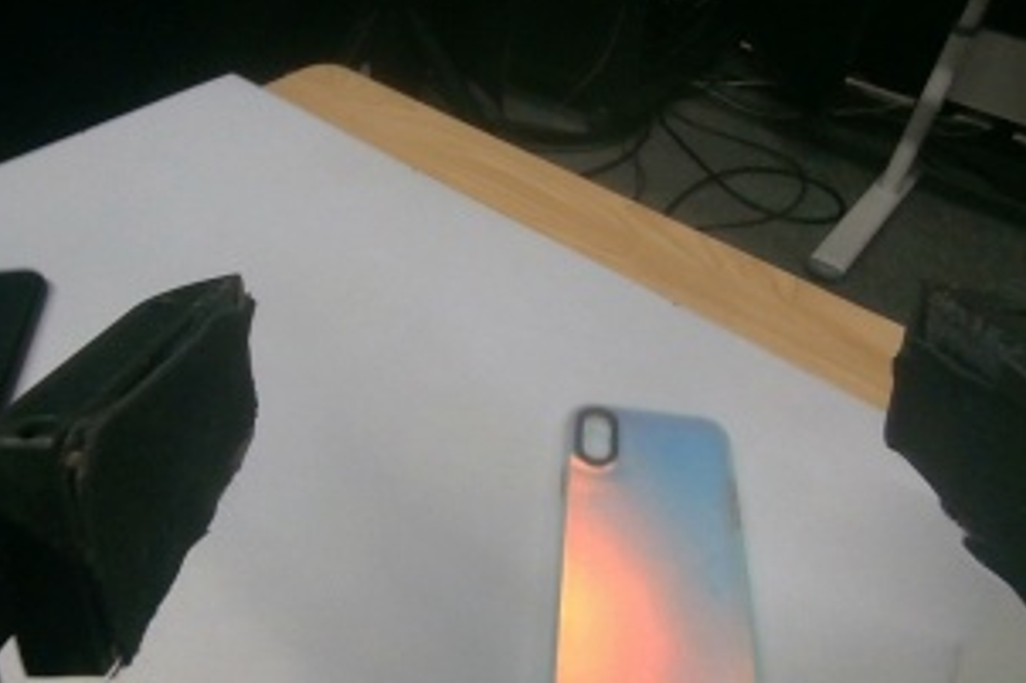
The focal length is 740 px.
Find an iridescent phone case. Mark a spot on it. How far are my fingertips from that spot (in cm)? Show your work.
Where the fingertips would meet: at (553, 316), depth ≈ 11.2 cm
Iridescent phone case: at (650, 545), depth ≈ 30.1 cm
Ahead = object depth - fingertip depth = 30.1 - 11.2 = 18.9 cm
Right of the fingertips ≈ 5.5 cm
Down from the fingertips ≈ 10.5 cm
Straight-line distance = √(ahead² + right² + down²) = √(18.9² + 5.5² + 10.5²) = 22.3 cm
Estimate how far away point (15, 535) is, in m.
0.060
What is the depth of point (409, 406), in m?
0.349
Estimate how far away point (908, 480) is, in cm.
33.3
